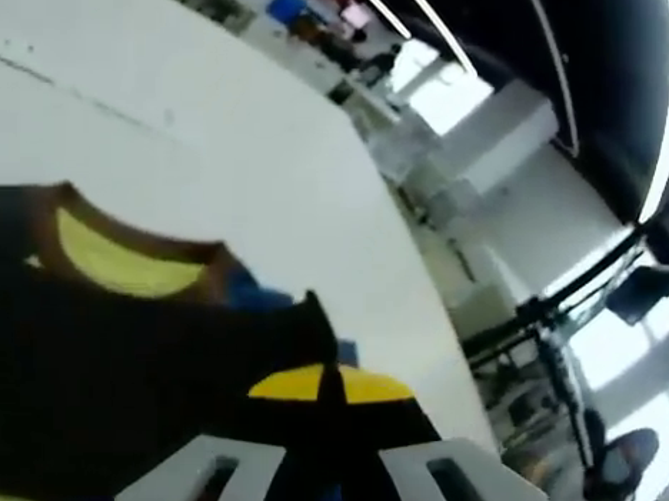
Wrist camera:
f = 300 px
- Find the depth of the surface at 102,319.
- 12.0 cm
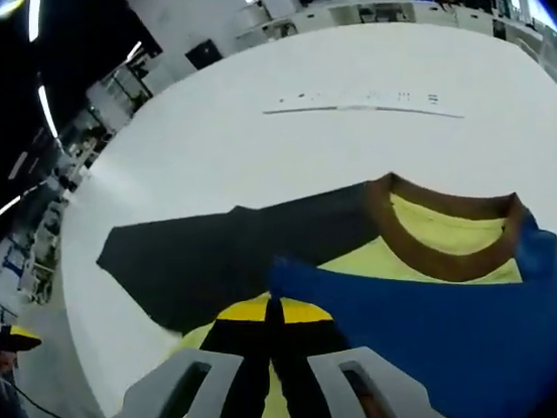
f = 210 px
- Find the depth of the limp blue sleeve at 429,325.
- 9.2 cm
